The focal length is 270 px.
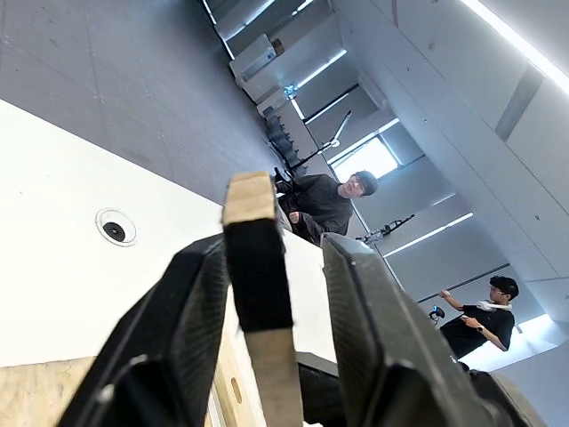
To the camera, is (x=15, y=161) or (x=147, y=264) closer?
(x=15, y=161)

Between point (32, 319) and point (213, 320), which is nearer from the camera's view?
point (213, 320)

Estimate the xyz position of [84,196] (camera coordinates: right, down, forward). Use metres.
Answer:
(-0.250, -0.039, 0.337)

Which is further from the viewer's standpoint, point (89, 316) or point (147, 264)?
point (147, 264)

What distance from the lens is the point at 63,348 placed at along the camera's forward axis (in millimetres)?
240

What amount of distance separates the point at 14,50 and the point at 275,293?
1.98 meters

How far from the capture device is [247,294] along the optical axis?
0.07 m

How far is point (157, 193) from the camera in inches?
18.52

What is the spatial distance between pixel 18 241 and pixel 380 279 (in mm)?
327

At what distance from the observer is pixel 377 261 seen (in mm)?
75

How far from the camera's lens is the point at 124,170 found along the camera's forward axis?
1.398 ft

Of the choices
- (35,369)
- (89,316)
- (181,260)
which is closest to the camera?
(181,260)

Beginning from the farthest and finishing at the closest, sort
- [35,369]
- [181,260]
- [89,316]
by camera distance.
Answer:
[89,316] → [35,369] → [181,260]

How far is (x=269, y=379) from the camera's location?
8.5cm

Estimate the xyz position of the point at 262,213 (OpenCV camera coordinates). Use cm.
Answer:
(-0.6, -0.4, 6.8)

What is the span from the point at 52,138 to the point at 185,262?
1.288 ft

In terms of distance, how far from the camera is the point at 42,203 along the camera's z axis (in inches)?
11.32

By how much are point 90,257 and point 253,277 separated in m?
0.32

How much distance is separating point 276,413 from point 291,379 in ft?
0.06

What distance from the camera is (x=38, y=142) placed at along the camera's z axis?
1.041ft

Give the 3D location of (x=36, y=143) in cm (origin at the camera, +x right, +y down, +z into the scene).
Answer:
(-29.2, -9.9, 31.6)

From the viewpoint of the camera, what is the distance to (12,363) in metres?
0.20
